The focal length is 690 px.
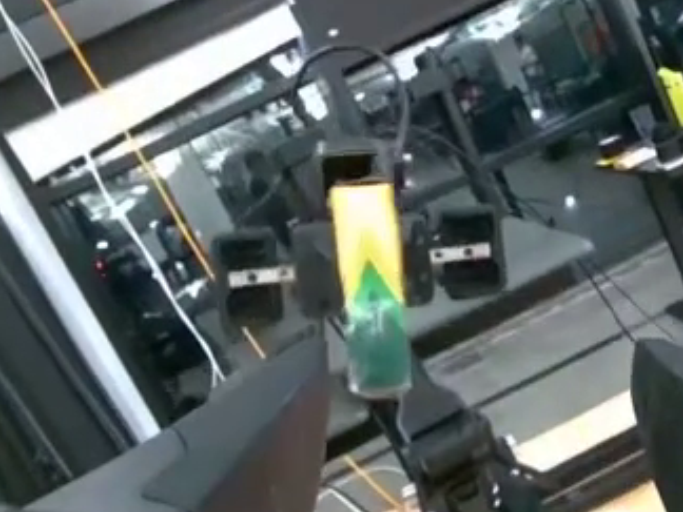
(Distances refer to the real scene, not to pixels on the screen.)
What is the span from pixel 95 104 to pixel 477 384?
2349 mm

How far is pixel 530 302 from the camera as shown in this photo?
103.3 cm

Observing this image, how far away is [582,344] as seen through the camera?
302.6 cm

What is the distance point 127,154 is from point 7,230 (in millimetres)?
667

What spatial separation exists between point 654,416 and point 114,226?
3846 mm

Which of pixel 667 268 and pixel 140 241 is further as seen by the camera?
pixel 140 241

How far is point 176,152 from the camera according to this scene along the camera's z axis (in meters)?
3.657

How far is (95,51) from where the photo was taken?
3512mm

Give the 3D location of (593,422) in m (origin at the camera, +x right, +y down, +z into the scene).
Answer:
(0.302, 0.200, 0.789)

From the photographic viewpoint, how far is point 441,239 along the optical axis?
1.481ft

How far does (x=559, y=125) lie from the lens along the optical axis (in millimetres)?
3560

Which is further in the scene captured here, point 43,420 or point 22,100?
point 22,100

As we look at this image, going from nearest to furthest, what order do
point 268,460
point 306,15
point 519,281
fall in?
point 268,460, point 519,281, point 306,15

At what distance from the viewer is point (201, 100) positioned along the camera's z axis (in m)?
3.610

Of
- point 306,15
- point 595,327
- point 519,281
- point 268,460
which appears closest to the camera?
point 268,460

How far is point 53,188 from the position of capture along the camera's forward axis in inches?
145.61

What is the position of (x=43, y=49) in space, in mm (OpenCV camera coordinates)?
(-1411, -990, 3427)

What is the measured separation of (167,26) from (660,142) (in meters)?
2.414

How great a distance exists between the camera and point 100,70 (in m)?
3.536

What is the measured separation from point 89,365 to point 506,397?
2013 mm

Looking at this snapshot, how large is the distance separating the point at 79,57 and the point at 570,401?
9.123ft

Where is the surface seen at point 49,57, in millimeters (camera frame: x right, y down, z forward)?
(-1405, -966, 3483)
